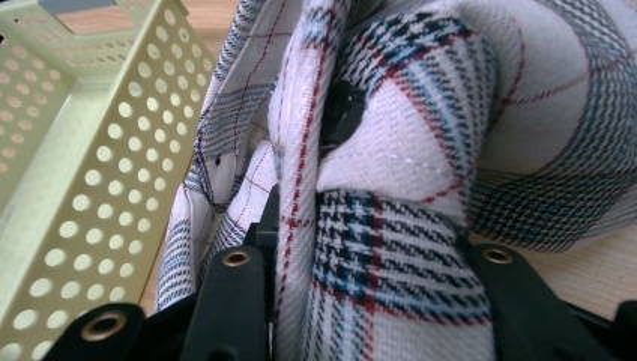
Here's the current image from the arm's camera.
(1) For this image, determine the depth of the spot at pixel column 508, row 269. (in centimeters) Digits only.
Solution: 7.1
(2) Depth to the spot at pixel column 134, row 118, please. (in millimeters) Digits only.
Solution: 213
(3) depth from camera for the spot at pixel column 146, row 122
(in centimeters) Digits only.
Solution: 22.3
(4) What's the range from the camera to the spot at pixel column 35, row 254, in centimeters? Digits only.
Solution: 17.1
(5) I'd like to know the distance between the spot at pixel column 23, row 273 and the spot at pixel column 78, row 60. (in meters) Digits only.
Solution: 0.229
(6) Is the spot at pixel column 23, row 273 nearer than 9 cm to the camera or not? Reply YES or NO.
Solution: NO
